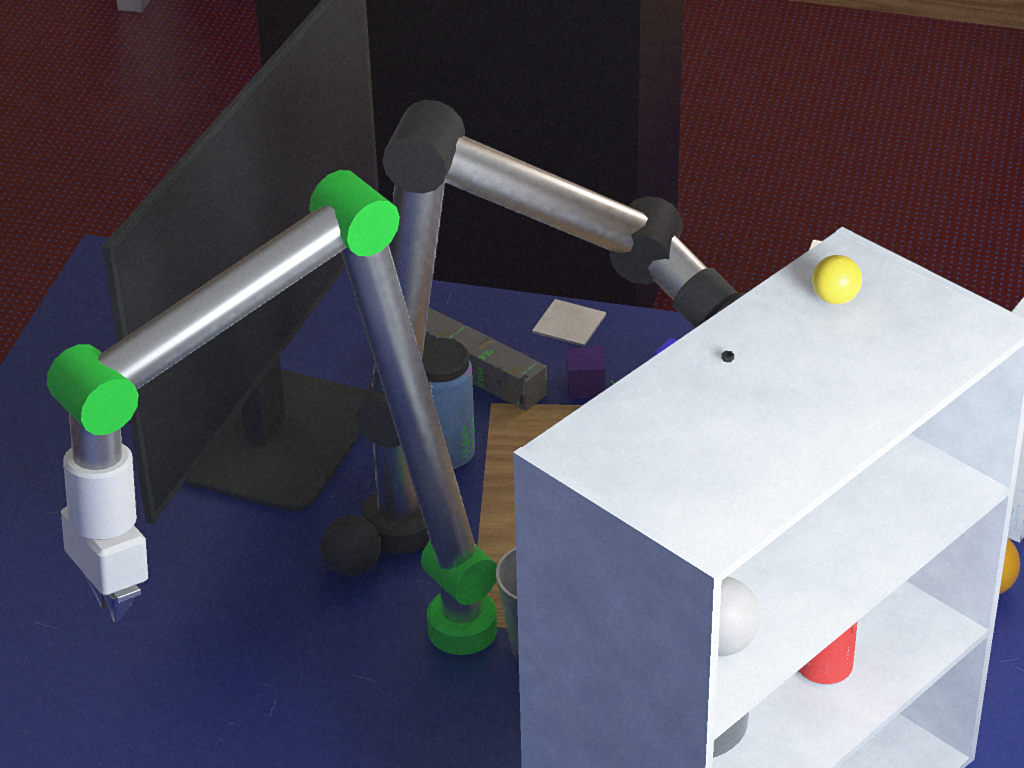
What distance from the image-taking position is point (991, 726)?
8.033 ft

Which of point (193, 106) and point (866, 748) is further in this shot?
point (193, 106)

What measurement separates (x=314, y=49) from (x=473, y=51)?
1.244 meters

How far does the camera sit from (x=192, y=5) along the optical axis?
5.166 m

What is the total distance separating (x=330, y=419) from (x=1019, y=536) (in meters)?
0.797

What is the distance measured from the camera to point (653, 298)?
4308 millimetres

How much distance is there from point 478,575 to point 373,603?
0.563 feet

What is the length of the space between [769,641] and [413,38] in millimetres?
2035

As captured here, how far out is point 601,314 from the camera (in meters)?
2.981

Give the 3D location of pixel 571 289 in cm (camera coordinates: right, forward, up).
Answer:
(10.1, 412.5, 16.1)

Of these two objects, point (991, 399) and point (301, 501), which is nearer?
point (991, 399)

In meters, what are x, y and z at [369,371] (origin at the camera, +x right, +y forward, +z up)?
(-0.171, 2.910, 0.015)

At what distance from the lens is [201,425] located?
8.498 ft

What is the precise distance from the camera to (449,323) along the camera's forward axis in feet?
9.530

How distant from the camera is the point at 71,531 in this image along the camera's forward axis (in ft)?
7.112

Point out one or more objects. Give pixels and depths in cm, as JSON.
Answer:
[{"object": "ball", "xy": [350, 545], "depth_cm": 259.3}, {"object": "tile", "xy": [569, 322], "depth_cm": 296.9}]

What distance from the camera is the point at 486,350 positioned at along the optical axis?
2.863 meters

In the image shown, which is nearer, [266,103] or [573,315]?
[266,103]
